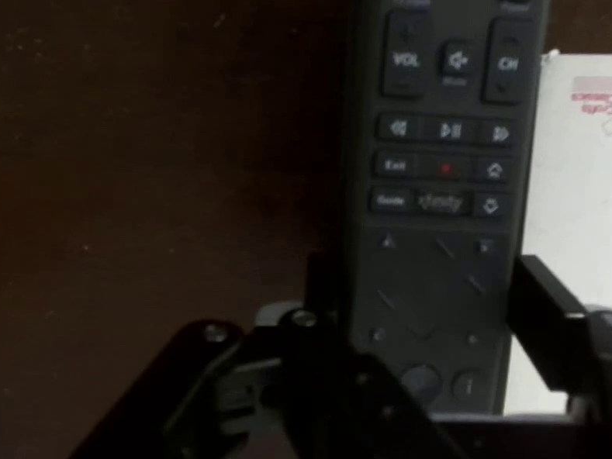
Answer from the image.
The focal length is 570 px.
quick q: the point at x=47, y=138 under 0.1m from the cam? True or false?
False

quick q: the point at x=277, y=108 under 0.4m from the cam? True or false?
True

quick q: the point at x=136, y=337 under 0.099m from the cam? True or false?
False

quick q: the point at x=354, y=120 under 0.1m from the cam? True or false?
False

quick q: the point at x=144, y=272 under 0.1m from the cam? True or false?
False

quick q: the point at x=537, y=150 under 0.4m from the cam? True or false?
True

